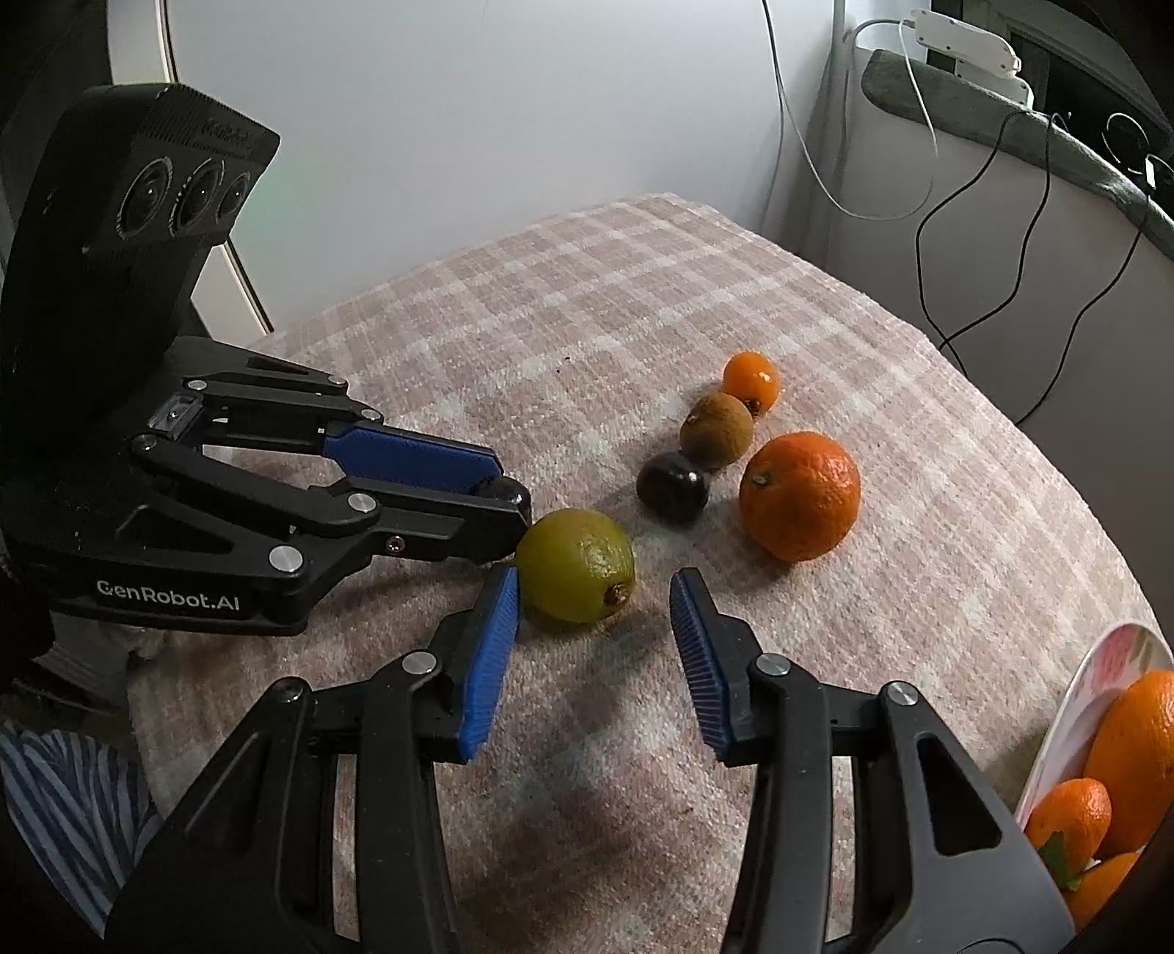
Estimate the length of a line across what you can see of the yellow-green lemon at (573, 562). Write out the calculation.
Physical size ≈ 3.4 cm
Edge pixels: (563, 508), (587, 629)
Apparent size = √((587 - 563)² + (629 - 508)²) = 123 px
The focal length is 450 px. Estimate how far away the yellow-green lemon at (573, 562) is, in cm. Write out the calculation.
Depth = focal length × physical size / apparent size = 450 × 3.4 / 123 = 12.4 cm
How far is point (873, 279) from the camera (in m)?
0.444
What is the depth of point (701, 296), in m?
0.231
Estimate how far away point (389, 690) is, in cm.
6.8
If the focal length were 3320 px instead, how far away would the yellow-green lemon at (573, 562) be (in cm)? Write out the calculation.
Depth = focal length × physical size / apparent size = 3320 × 3.4 / 123 = 91.8 cm
